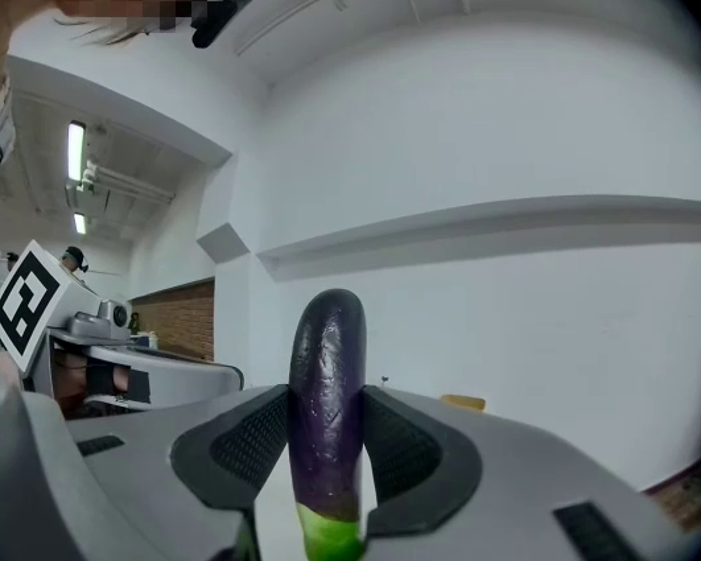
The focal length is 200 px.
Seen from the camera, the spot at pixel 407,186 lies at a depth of 0.761 meters.
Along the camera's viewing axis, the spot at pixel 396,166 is 0.789 meters out.
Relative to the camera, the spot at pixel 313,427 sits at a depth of 0.086 meters.
